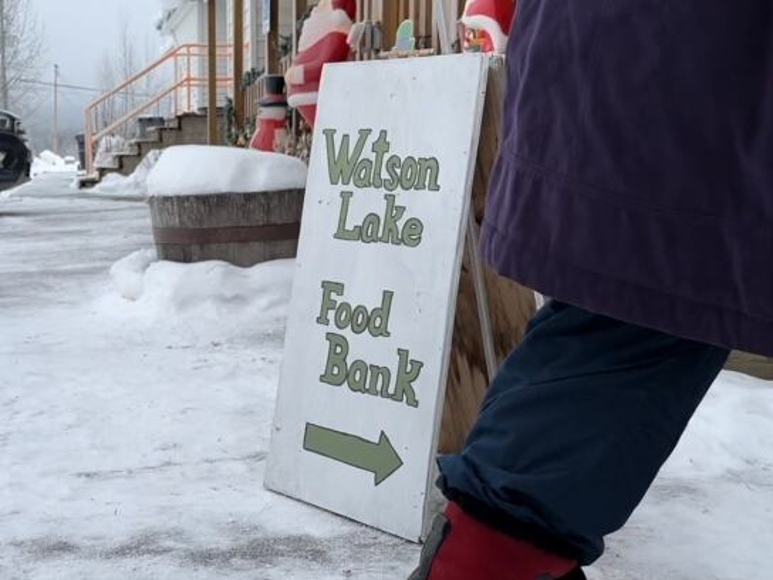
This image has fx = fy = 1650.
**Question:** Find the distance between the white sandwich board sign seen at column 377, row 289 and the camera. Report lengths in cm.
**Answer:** roughly 407.4 cm

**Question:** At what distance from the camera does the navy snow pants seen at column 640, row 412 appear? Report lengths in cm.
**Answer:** roughly 295.8 cm

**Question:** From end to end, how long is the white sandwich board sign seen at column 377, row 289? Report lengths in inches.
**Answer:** roughly 44.7 in

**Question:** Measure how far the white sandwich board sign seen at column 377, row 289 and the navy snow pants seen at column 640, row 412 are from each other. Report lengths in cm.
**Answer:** roughly 128.4 cm

